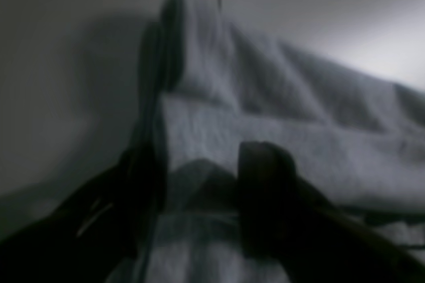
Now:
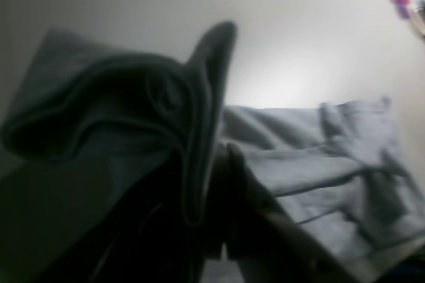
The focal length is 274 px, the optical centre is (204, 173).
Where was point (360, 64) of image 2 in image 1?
out of view
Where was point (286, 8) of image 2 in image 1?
out of view
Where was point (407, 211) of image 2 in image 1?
out of view
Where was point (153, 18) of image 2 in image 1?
out of view
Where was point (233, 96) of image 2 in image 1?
out of view
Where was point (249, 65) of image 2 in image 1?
out of view
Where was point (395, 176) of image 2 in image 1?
out of view
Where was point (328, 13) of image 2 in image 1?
out of view
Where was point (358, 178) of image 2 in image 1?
out of view
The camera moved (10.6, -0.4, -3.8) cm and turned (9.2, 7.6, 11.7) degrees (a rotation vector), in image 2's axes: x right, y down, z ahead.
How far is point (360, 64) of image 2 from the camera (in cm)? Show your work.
Same point in image 1: out of view, so can't triangulate
Depth by eye ~ 48.3 cm
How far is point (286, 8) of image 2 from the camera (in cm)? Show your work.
Same point in image 1: out of view, so can't triangulate
Depth by eye ~ 41.7 cm
